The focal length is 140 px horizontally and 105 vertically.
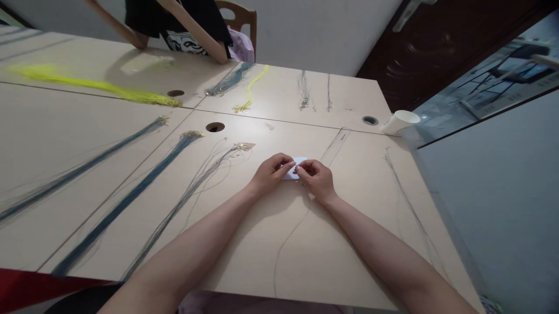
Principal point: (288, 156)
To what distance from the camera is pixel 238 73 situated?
602 mm

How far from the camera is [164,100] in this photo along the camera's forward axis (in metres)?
0.447

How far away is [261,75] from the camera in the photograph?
621mm

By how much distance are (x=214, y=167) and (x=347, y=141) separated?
389 millimetres

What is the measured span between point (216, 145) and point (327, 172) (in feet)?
0.992

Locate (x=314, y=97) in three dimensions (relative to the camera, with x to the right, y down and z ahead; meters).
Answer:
(0.106, -0.317, 0.557)

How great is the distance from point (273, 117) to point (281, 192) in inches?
12.58

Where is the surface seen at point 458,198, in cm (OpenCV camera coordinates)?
(159.7, 51.6, 128.8)

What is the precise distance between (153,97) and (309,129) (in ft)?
1.719

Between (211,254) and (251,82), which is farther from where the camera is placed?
(251,82)

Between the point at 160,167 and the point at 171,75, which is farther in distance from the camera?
the point at 171,75

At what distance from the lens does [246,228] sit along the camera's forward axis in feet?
0.867

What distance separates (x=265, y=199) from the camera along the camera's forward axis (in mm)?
302

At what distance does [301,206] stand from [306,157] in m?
0.162

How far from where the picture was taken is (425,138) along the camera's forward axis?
1.714 meters

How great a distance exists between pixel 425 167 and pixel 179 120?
2.142 metres

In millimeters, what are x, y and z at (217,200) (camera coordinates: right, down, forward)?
(-152, 123, 294)

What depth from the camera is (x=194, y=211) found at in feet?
0.907

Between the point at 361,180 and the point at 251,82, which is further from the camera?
the point at 251,82

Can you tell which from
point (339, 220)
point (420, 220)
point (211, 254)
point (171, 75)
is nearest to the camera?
point (211, 254)

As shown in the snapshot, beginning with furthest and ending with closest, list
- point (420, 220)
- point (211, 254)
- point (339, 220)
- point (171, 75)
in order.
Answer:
1. point (171, 75)
2. point (420, 220)
3. point (339, 220)
4. point (211, 254)

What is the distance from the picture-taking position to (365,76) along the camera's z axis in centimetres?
149.8

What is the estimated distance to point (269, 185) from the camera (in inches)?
10.37
